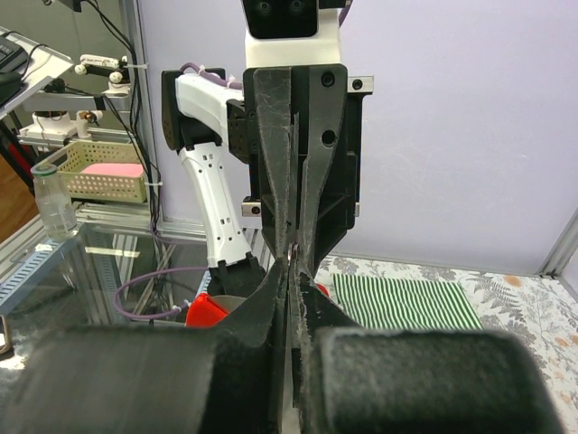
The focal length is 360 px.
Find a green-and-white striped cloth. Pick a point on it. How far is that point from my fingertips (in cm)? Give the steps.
Where the fingertips would meet: pixel (290, 265), depth ≈ 14.9 cm
Green-and-white striped cloth: pixel (380, 303), depth ≈ 71.6 cm
Forward = object depth - fingertip depth = 71.6 - 14.9 = 56.7 cm
Right of the fingertips ≈ 18.0 cm
Down from the fingertips ≈ 14.8 cm
Total distance = √(forward² + right² + down²) = √(56.7² + 18.0² + 14.8²) = 61.3 cm
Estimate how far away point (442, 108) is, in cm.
72.2
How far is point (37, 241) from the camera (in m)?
0.785
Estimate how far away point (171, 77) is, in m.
0.489
